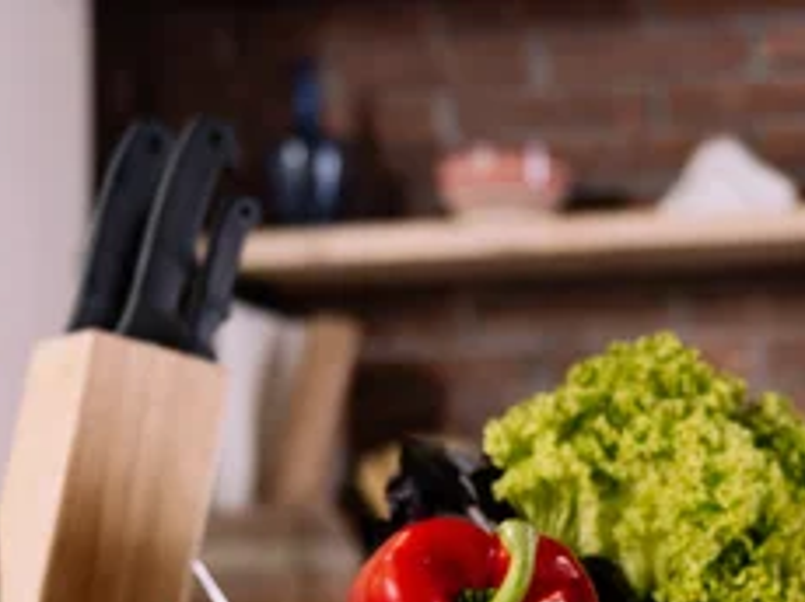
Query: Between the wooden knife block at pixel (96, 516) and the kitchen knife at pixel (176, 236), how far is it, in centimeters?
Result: Approximately 12.6 cm.
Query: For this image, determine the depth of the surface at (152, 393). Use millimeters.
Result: The surface at (152, 393) sits about 1366 mm away.
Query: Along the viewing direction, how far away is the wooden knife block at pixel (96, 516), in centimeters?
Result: The camera is 134.4 cm from the wooden knife block at pixel (96, 516).
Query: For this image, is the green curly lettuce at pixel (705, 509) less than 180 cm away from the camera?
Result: Yes
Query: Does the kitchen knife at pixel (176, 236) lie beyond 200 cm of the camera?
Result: No
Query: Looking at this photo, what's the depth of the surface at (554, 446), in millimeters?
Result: Around 1310 mm.
